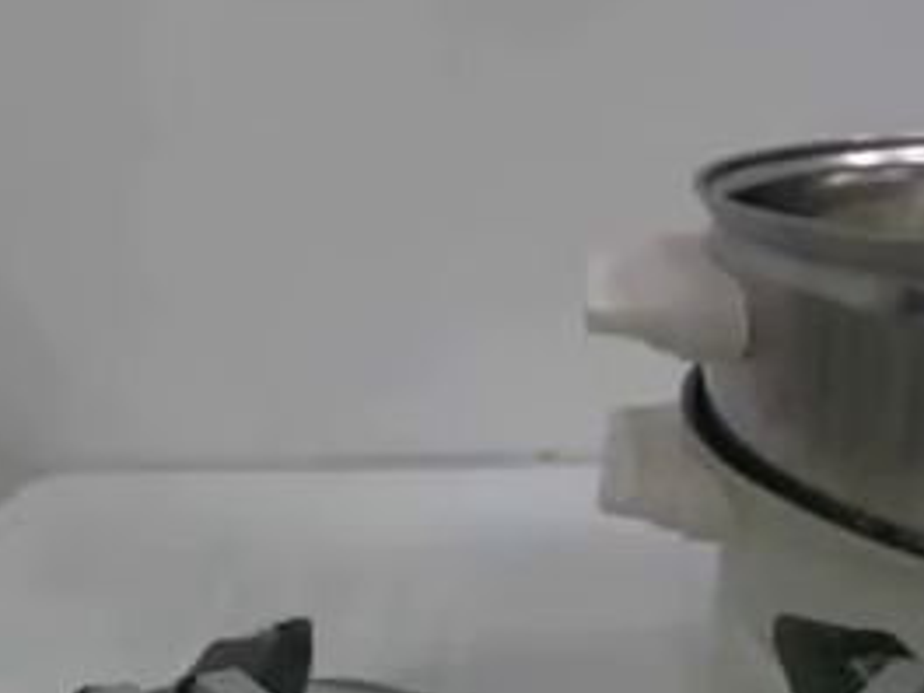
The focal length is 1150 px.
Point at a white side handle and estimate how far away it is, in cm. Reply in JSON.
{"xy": [666, 302], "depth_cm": 32.1}
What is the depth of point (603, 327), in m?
0.323
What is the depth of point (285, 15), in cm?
65.7
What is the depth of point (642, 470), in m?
0.363
